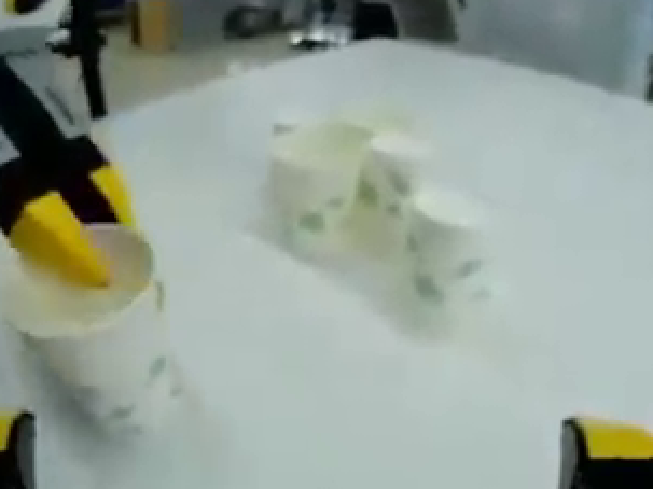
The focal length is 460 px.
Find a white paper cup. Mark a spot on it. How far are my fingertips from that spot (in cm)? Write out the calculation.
Where the fingertips would meet: pixel (331, 406), depth ≈ 12.8 cm
White paper cup: pixel (315, 160), depth ≈ 31.8 cm
Ahead = object depth - fingertip depth = 31.8 - 12.8 = 19.0 cm
Right of the fingertips ≈ 0.4 cm
Down from the fingertips ≈ -9.7 cm
Total distance = sqrt(ahead^2 + right^2 + down^2) = sqrt(19.0^2 + 0.4^2 + (-9.7)^2) = 21.3 cm
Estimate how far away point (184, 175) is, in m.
0.491
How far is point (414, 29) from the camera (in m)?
1.951
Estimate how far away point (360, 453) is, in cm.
20.9
